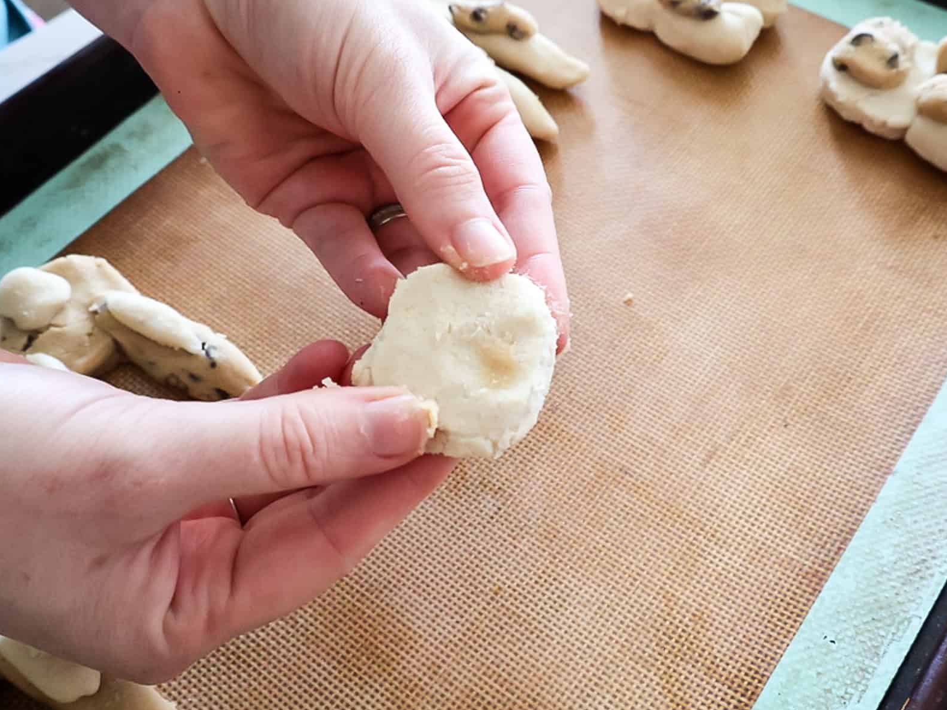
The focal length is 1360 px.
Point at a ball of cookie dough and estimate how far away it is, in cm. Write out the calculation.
Location: (467, 356)
Endpoints: (396, 287), (534, 420)
Apparent size = sqrt((534 - 396)^2 + (420 - 287)^2) = 192 px
Real size ≈ 4.4 cm
Depth = focal length * real size / apparent size = 1360 * 4.4 / 192 = 31.2 cm
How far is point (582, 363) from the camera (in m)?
0.42
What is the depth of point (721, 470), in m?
0.40
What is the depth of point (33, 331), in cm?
40.7
